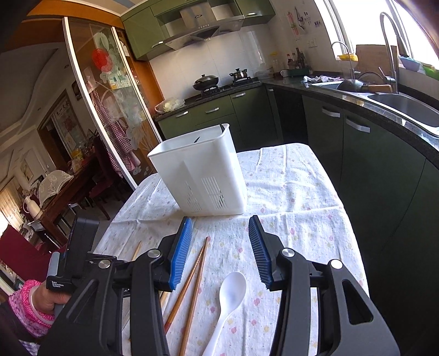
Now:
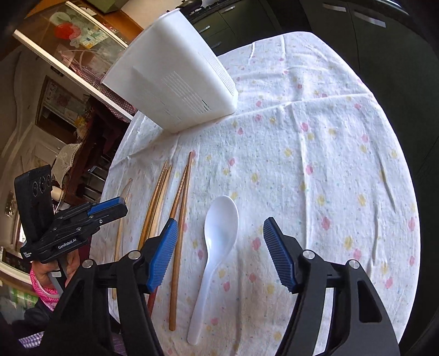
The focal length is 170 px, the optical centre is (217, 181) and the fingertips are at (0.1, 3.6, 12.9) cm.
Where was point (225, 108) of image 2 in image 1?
[238, 210]
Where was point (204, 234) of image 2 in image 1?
[219, 295]
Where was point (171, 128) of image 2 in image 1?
[189, 213]
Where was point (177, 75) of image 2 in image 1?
[214, 180]
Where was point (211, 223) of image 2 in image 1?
[224, 287]
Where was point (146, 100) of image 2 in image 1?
[180, 187]
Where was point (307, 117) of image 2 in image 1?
[295, 224]
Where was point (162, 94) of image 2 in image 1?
[196, 188]
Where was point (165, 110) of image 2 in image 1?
[189, 198]
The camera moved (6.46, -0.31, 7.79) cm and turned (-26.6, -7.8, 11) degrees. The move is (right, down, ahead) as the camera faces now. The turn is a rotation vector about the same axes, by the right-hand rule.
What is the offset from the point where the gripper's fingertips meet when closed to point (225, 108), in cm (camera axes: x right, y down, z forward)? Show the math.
In image 1: (238, 210)
Lens distortion: small
With the camera's turn undone = (238, 210) rotated by (26.6, 7.8, -11) degrees = (261, 122)
Parallax in x = 261 - 225 = 36 px
Pixels from centre = 261 - 217 = 44 px
Depth = (focal length * move right - pixels from centre * move ahead) / parallax = (170 * 6.46 - 44 * 7.79) / 36 = (1098.2 - 342.76) / 36 = 755.44 / 36 = 21.0 cm
Right of the camera ~ 1.0 cm
Down from the camera ~ -9.6 cm
From the fingertips = (right, down, depth) - fingertips = (1.0, -9.6, 21.0) - (0.1, 3.6, 12.9) = (0.9, -13.2, 8.1) cm
Between the fingers? no
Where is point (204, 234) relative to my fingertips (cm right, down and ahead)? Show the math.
In image 1: (219, 295)
Lens distortion: too large to triangulate
Depth ~ 15.9 cm
Right of the camera ~ -1.3 cm
Down from the camera ~ 5.2 cm
From the fingertips = (right, down, depth) - fingertips = (-1.3, 5.2, 15.9) - (0.1, 3.6, 12.9) = (-1.4, 1.6, 3.0) cm
Between the fingers? no
